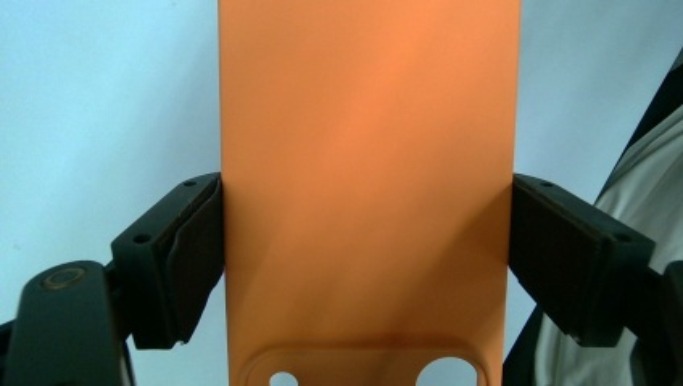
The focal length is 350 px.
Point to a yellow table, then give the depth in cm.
not in this picture

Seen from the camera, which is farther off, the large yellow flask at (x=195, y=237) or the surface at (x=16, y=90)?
not in frame

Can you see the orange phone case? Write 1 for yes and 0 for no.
1

